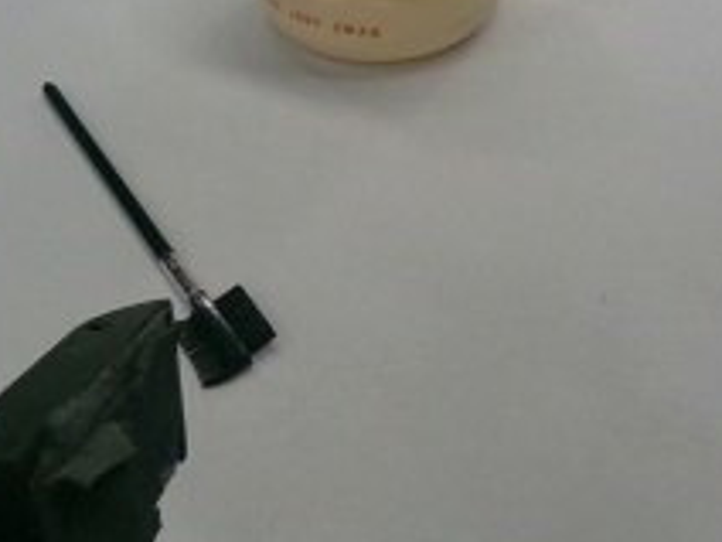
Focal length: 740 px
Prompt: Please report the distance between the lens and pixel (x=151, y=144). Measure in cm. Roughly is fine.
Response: Around 28 cm.

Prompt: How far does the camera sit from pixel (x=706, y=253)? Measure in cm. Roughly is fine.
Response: Around 23 cm.

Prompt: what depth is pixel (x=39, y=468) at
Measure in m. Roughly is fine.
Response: Around 0.07 m.

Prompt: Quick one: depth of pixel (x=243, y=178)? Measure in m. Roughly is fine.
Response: Around 0.27 m.

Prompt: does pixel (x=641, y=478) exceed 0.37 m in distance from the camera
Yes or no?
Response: No.

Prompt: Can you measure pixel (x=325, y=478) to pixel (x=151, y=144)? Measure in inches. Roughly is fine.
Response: Around 6 in.

